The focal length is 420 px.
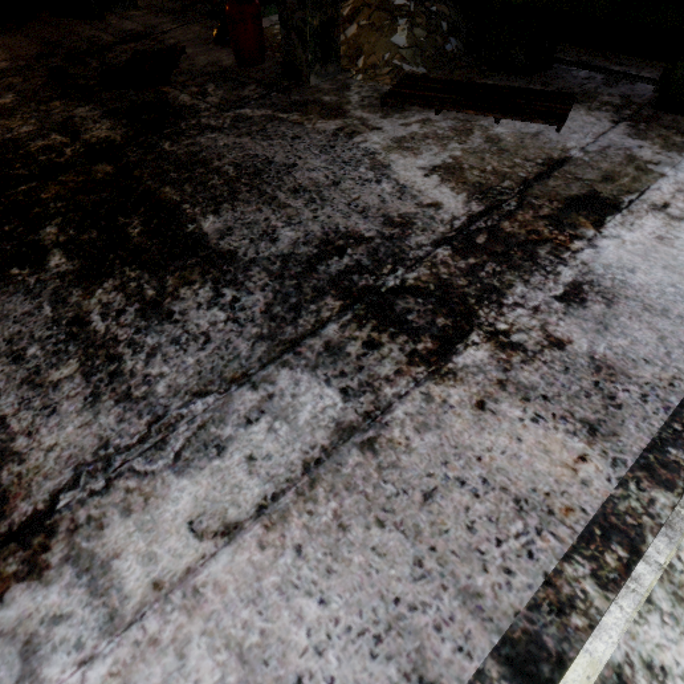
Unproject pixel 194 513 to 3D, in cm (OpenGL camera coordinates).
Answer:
(-75, -87, -204)

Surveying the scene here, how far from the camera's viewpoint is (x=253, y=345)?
2788 mm

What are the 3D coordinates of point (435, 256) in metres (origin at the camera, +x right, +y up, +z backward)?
(0.70, 0.64, -3.38)

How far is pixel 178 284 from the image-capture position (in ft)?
10.5

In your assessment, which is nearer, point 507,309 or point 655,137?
point 507,309

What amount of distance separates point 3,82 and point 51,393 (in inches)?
257

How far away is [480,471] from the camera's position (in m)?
2.20

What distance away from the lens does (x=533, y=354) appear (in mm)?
2715

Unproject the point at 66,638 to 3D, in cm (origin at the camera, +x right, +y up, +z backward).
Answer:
(-119, -128, -167)

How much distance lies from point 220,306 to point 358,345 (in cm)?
105

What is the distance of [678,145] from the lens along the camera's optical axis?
4431 mm

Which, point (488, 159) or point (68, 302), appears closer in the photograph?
point (68, 302)

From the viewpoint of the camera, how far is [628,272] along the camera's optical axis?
10.5ft

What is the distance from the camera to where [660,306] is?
2978 mm

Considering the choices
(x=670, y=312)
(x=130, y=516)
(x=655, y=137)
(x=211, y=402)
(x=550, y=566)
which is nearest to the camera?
(x=550, y=566)

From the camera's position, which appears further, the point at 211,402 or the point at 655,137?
the point at 655,137

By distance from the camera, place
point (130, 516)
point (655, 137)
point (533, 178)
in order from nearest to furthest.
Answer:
point (130, 516), point (533, 178), point (655, 137)

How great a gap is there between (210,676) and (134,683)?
31 centimetres

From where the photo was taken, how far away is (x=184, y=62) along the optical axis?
6587 mm

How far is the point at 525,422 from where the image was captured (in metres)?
2.39

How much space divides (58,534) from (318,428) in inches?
55.9

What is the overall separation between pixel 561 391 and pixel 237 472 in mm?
1892

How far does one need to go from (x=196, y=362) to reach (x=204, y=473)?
31.4 inches
